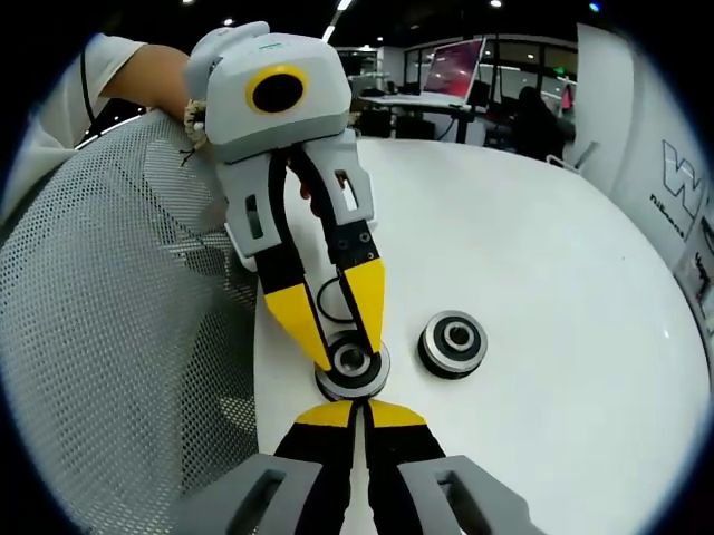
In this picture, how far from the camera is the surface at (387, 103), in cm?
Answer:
It's 45.7 centimetres away.
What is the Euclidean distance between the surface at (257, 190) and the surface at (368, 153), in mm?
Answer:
The distance is about 367 millimetres.
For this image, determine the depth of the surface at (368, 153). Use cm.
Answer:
Somewhere near 40.8 centimetres.
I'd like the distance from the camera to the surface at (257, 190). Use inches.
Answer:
The surface at (257, 190) sits about 4.3 inches away.
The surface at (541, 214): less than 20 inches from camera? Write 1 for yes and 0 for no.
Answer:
1
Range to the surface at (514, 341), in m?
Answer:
The surface at (514, 341) sits about 0.146 metres away.
